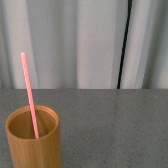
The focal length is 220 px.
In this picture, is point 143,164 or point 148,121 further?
point 148,121

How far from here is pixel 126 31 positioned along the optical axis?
610 mm

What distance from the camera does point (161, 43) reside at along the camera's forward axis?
63.2 centimetres

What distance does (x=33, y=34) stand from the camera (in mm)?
544

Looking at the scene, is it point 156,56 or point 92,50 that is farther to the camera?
point 156,56

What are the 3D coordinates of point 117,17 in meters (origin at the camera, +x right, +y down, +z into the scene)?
(0.082, -0.165, 0.548)

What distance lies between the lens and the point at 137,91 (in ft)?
2.13

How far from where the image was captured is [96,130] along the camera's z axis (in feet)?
1.64

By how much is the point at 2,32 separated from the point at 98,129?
1.207 feet

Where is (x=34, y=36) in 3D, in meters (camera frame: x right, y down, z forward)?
(-0.126, -0.122, 0.548)

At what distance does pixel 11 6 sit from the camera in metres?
0.51

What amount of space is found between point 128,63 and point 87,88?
140mm

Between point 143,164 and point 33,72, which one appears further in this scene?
point 33,72

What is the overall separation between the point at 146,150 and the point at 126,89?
232 mm

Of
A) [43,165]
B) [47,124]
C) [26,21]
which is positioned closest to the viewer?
[43,165]

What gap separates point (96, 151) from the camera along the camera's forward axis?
0.45m

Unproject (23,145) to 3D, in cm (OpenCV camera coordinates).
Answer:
(-8.4, 8.5, 29.7)

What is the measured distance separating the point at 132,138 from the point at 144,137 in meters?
0.03

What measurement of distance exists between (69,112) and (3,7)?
12.43 inches

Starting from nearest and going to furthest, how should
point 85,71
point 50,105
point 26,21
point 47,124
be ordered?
point 47,124 < point 26,21 < point 50,105 < point 85,71

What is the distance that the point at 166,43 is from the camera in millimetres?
621

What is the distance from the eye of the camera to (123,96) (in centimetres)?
62.5

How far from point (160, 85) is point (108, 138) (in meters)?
0.29
